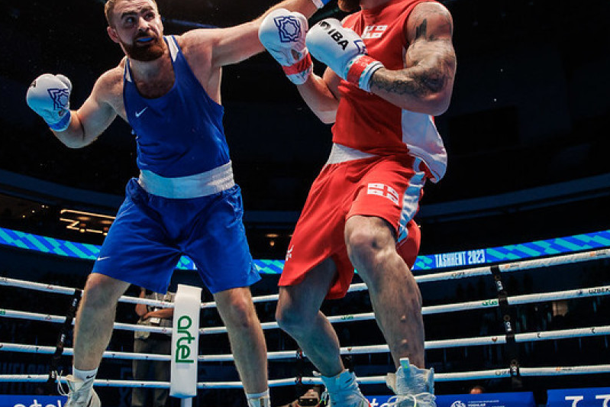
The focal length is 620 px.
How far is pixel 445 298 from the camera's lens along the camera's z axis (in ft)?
54.9

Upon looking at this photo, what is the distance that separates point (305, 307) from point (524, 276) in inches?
578

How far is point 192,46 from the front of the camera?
2.73 metres

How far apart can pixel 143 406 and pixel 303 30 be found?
15.8 ft

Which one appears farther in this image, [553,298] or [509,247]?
[509,247]

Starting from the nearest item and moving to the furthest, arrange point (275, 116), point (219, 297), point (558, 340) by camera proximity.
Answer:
point (219, 297) → point (558, 340) → point (275, 116)

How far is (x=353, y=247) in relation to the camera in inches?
69.3

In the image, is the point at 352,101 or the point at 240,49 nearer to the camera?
the point at 352,101

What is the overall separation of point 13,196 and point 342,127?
16.3m

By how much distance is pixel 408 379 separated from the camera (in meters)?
1.57

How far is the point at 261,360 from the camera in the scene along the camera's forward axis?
102 inches

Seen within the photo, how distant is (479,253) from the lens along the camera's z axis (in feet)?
54.2

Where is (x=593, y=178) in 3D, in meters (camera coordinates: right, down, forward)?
(7.30, -0.63, 15.10)

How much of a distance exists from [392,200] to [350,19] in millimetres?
891

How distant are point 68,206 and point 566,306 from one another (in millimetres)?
13204

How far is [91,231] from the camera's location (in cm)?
1825

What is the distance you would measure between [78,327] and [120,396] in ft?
36.2

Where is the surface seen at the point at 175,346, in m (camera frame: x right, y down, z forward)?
(-1.08, 1.19, 5.28)

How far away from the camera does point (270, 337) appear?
13413 millimetres

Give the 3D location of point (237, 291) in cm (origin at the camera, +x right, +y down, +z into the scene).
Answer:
(-28, 36, 259)

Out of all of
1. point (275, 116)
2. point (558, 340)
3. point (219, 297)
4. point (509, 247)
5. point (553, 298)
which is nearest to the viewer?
point (219, 297)

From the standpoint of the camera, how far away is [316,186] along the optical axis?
85.7 inches

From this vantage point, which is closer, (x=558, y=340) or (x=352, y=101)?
(x=352, y=101)
